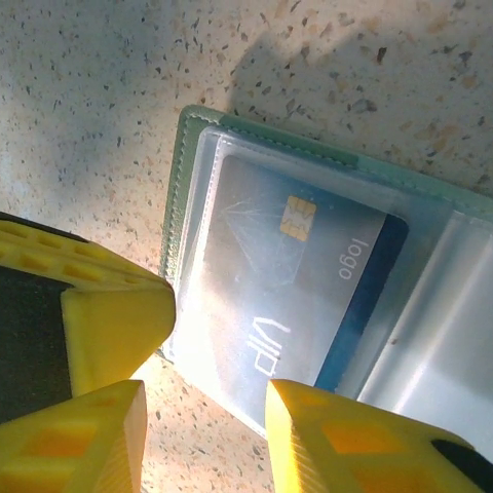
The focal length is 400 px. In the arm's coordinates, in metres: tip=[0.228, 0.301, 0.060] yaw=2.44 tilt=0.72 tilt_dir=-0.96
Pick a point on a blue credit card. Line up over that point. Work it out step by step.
Blue credit card: at (301, 271)
Where the gripper would land: (291, 334)
Offset right in the picture ~ 0.002 m
Offset up in the picture ~ 0.021 m
Picture right, in the arm's axes = (cos(yaw), sin(yaw)) = (cos(2.44), sin(2.44)) = (-0.764, 0.645)
Picture up, in the arm's axes = (-sin(yaw), cos(yaw)) = (-0.645, -0.764)
Move = offset right * picture right + offset up * picture up = 0.002 * (-0.764, 0.645) + 0.021 * (-0.645, -0.764) = (-0.015, -0.015) m
Goal = tip + move = (0.228, 0.301) + (-0.015, -0.015) = (0.213, 0.286) m
Distance to move = sqrt((-0.015)**2 + (-0.015)**2) = 0.021 m
Lined up before the move (within 0.02 m)? 0.021 >= 0.02, so no
